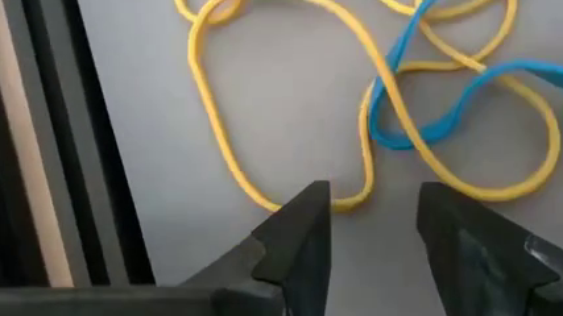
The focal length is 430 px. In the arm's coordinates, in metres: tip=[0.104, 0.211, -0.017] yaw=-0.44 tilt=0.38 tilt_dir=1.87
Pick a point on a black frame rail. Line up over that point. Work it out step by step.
Black frame rail: at (58, 84)
Where the gripper would land: (379, 200)
Error right in the image ~ -0.086 m
Error up in the image ~ 0.031 m
Image right, in the arm's axes = (cos(yaw), sin(yaw)) = (cos(-0.44), sin(-0.44)) = (0.905, -0.426)
Image up, in the arm's axes = (-sin(yaw), cos(yaw)) = (0.426, 0.905)
Move = error right * image right + error up * image up = -0.086 * (0.905, -0.426) + 0.031 * (0.426, 0.905) = (-0.065, 0.065) m
Goal = tip + move = (0.104, 0.211) + (-0.065, 0.065) = (0.039, 0.276) m
Length of the move = sqrt((-0.065)**2 + 0.065**2) = 0.092 m
Already lined up (within 0.02 m)? 0.092 >= 0.02, so no
